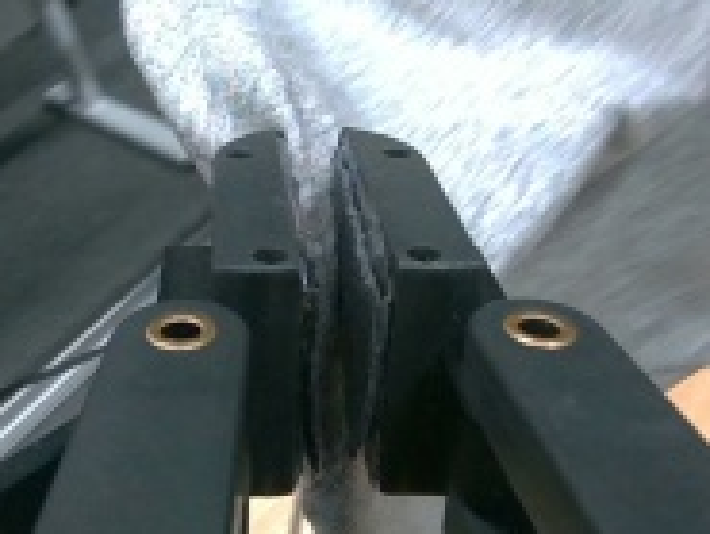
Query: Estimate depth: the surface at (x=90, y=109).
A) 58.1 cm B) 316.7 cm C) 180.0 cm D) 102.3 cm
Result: C
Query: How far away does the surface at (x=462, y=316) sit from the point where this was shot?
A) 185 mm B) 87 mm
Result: B
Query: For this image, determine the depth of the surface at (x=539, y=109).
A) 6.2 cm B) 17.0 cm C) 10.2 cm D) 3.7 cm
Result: B
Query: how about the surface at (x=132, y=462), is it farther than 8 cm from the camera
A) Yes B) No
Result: B
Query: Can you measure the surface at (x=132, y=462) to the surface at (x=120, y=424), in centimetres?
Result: 0.4 cm
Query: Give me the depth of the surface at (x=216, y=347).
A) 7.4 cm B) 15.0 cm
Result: A
